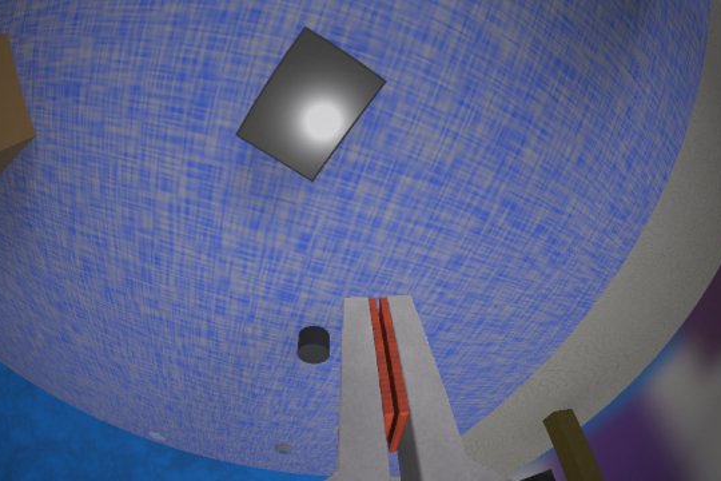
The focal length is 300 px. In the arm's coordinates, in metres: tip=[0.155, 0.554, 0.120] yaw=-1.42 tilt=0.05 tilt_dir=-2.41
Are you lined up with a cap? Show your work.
Cap: pixel (314, 345)
Where the gripper would land: (357, 227)
Error right in the image ≈ -0.024 m
Error up in the image ≈ -0.063 m
Image right, in the arm's axes = (cos(yaw), sin(yaw)) = (cos(-1.42), sin(-1.42)) = (0.150, -0.989)
Image up, in the arm's axes = (-sin(yaw), cos(yaw)) = (0.989, 0.150)
Move = error right × image right + error up × image up = -0.024 × (0.150, -0.989) + (-0.063) × (0.989, 0.150) = (-0.066, 0.014) m
New position = tip + move = (0.155, 0.554) + (-0.066, 0.014) = (0.089, 0.568) m
Distance to move = √((-0.066)² + 0.014²) = 0.067 m
Lined up (within 0.02 m)? 0.067 ≥ 0.02, so no
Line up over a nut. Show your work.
Nut: pixel (283, 448)
Where the gripper would land: (357, 227)
Error right in the image ≈ -0.071 m
Error up in the image ≈ -0.245 m
Image right, in the arm's axes = (cos(yaw), sin(yaw)) = (cos(-1.42), sin(-1.42)) = (0.150, -0.989)
Image up, in the arm's axes = (-sin(yaw), cos(yaw)) = (0.989, 0.150)
Move = error right × image right + error up × image up = -0.071 × (0.150, -0.989) + (-0.245) × (0.989, 0.150) = (-0.253, 0.033) m
New position = tip + move = (0.155, 0.554) + (-0.253, 0.033) = (-0.098, 0.587) m
Distance to move = √((-0.253)² + 0.033²) = 0.255 m
Lined up already (within 0.02 m)? 0.255 ≥ 0.02, so no
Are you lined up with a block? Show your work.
Block: pixel (310, 104)
Where the gripper would land: (357, 227)
Error right in the image ≈ -0.016 m
Error up in the image ≈ 0.058 m
Image right, in the arm's axes = (cos(yaw), sin(yaw)) = (cos(-1.42), sin(-1.42)) = (0.150, -0.989)
Image up, in the arm's axes = (-sin(yaw), cos(yaw)) = (0.989, 0.150)
Move = error right × image right + error up × image up = -0.016 × (0.150, -0.989) + 0.058 × (0.989, 0.150) = (0.055, 0.025) m
New position = tip + move = (0.155, 0.554) + (0.055, 0.025) = (0.210, 0.579) m
Distance to move = √(0.055² + 0.025²) = 0.060 m
Lined up (within 0.02 m)? 0.060 ≥ 0.02, so no
